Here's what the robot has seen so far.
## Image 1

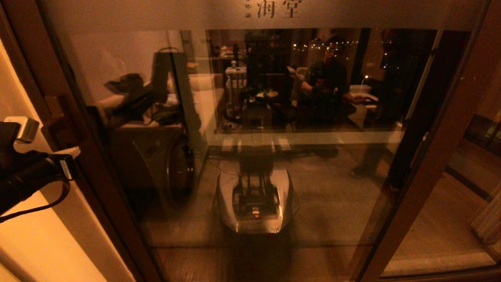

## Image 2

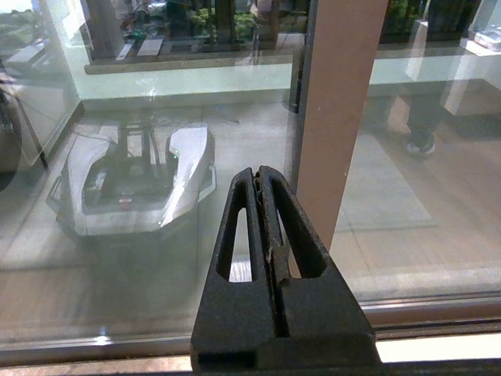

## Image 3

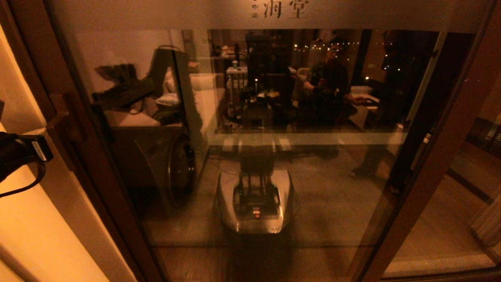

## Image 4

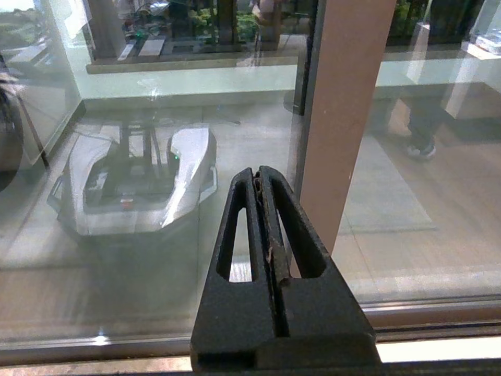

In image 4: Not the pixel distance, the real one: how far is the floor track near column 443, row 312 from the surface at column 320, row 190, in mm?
Around 960 mm, point to point.

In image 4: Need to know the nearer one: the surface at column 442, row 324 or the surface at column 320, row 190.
The surface at column 320, row 190.

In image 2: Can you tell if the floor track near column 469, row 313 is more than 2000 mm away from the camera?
no

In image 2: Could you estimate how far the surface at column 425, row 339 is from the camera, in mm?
Estimated at 1369 mm.

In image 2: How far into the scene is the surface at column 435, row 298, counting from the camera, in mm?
Estimated at 1239 mm.

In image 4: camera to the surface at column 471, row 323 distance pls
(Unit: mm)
1340 mm.

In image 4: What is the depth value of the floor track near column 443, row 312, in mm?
The floor track near column 443, row 312 sits about 1262 mm away.

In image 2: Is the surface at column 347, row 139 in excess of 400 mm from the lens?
yes

